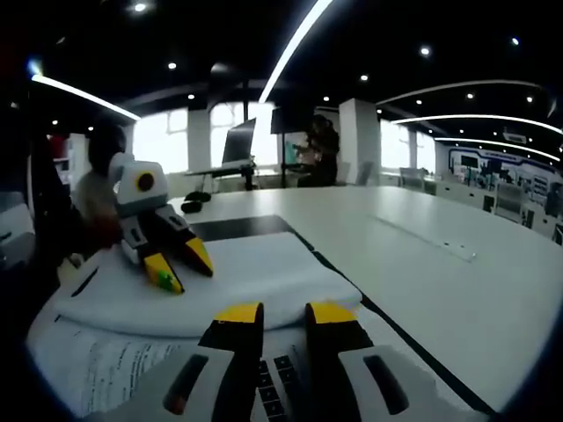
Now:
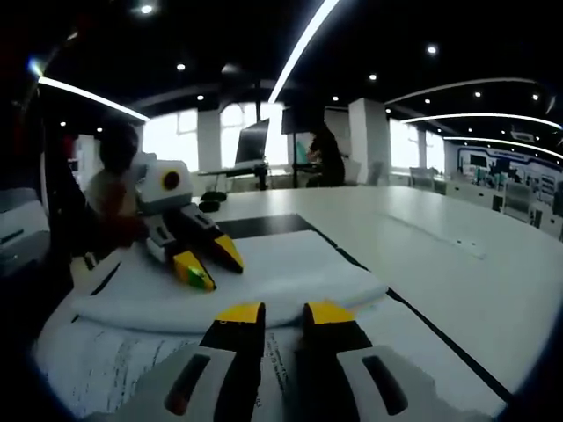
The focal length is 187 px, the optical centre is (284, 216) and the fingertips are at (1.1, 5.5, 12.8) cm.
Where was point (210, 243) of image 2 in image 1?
[182, 246]
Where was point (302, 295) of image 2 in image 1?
[275, 299]
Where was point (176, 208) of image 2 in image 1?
[151, 210]
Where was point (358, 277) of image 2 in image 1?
[331, 280]
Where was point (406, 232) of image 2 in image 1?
[393, 234]
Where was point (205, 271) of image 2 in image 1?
[174, 273]
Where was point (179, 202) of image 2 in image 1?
[154, 204]
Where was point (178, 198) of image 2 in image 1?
[152, 199]
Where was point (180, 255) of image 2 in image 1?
[151, 257]
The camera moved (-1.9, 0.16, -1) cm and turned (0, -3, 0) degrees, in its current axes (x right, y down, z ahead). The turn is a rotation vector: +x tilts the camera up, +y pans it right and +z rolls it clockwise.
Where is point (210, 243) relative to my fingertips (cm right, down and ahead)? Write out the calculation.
Same point in image 1: (182, 246)
Lens distortion: too large to triangulate
Depth ≈ 21.0 cm
Right of the camera ≈ -8.9 cm
Down from the camera ≈ 3.3 cm
Offset = (right, down, depth) - fingertips = (-8.9, 3.3, 21.0) - (1.1, 5.5, 12.8) = (-10.0, -2.2, 8.2) cm
Would the fingertips close on that exact spot? no
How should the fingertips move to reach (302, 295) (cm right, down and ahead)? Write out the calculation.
Same point in image 1: (275, 299)
Lens distortion: too large to triangulate
Depth ≈ 14.9 cm
Right of the camera ≈ 1.5 cm
Down from the camera ≈ 6.8 cm
Offset = (right, down, depth) - fingertips = (1.5, 6.8, 14.9) - (1.1, 5.5, 12.8) = (0.4, 1.3, 2.1) cm
Would the fingertips close on that exact spot? no
